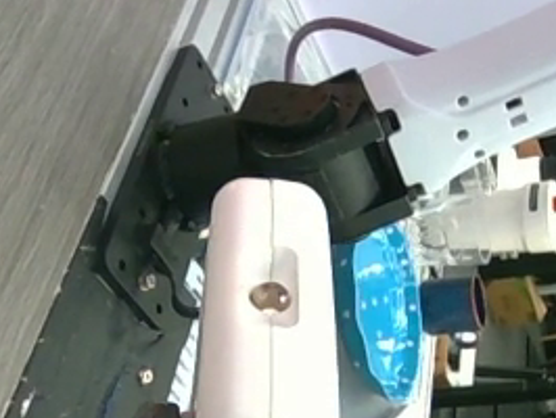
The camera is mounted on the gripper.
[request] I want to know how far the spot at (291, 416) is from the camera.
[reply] Approximately 99 mm.
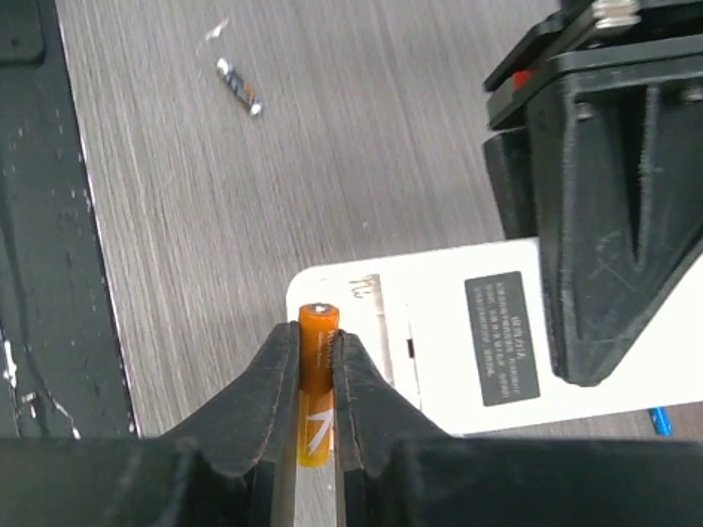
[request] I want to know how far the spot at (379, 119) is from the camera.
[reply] Approximately 430 mm.
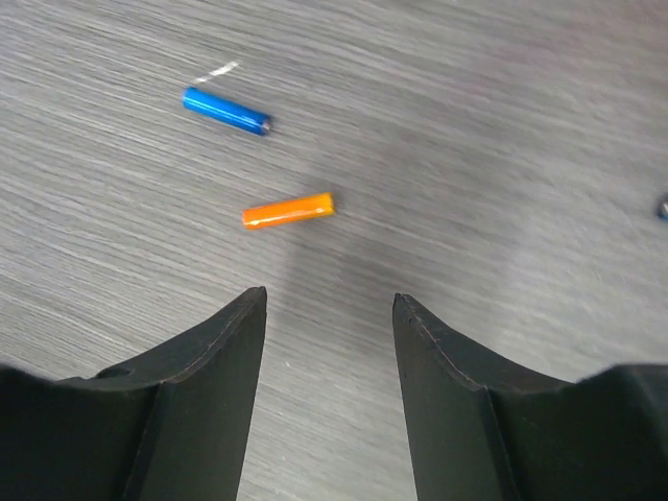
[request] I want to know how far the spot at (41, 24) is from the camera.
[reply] Approximately 208 mm.
